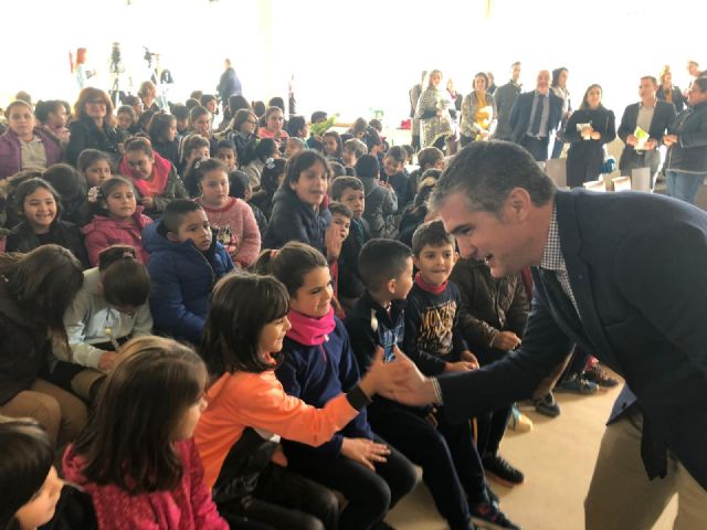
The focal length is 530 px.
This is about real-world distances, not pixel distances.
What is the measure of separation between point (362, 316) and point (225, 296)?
2.13 feet

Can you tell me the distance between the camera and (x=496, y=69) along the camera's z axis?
34.4 feet

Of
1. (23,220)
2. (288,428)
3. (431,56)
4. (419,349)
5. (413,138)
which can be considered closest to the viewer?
(288,428)

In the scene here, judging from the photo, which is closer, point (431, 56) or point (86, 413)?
point (86, 413)

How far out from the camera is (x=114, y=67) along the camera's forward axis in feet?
28.5

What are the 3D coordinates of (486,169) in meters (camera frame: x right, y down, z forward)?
(0.28, -0.20, 1.11)

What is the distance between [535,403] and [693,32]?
331 inches

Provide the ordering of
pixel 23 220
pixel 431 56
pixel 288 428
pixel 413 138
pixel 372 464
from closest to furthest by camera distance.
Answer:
1. pixel 288 428
2. pixel 372 464
3. pixel 23 220
4. pixel 413 138
5. pixel 431 56

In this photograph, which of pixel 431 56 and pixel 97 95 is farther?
pixel 431 56

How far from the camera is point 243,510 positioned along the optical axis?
4.85ft

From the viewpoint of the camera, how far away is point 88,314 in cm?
214

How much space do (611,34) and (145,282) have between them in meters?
9.59

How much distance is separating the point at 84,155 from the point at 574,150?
4892 mm

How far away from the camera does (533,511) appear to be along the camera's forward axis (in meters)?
1.93

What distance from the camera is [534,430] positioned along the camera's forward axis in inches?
96.0

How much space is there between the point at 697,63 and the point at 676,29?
1365mm

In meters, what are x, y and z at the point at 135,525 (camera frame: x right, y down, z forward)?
(-0.47, 0.56, 1.13)

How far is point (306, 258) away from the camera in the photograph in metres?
1.81

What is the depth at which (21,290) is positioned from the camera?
194 cm

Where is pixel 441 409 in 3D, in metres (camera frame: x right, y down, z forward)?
(0.33, 0.55, 2.01)

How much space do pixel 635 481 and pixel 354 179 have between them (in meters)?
2.50

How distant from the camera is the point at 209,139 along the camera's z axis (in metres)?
5.12

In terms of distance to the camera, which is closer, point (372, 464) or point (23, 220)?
point (372, 464)
